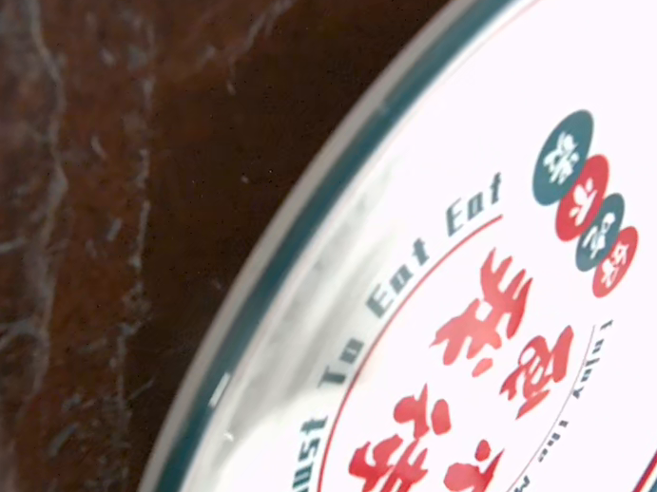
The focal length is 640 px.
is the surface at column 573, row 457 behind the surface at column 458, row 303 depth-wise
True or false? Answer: True
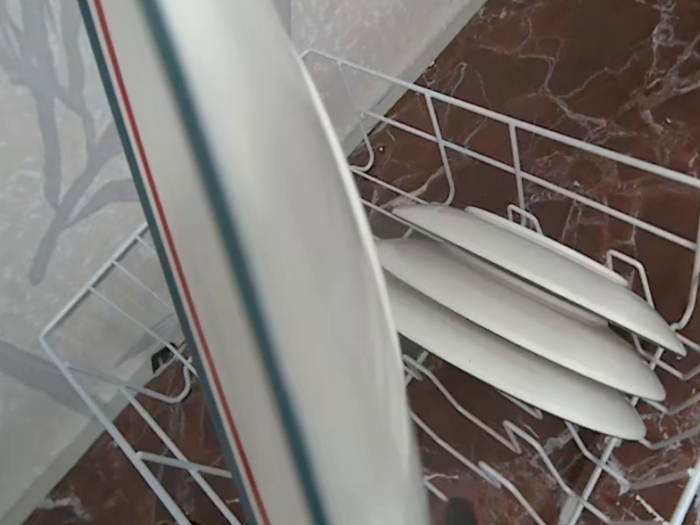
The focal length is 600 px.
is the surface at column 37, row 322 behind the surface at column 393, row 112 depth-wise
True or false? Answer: False
